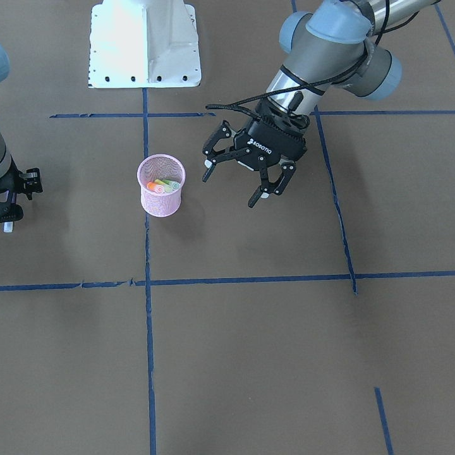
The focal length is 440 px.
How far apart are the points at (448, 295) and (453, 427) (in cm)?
24.0
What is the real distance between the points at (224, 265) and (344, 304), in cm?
24.1
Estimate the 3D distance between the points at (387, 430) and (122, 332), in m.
0.486
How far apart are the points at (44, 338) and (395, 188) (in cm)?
78.4
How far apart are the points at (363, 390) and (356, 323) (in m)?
0.119
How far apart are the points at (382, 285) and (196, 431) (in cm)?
45.0
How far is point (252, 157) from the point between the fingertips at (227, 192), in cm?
8.0
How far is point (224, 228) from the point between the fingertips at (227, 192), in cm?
14.5
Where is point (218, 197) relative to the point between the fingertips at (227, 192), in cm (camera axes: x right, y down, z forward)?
-0.1, -0.4, 16.5
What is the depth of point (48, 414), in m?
0.733
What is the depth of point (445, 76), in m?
1.081
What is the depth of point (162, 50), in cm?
103.8
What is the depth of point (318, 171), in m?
0.959
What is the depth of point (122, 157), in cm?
94.5
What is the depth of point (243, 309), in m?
0.816
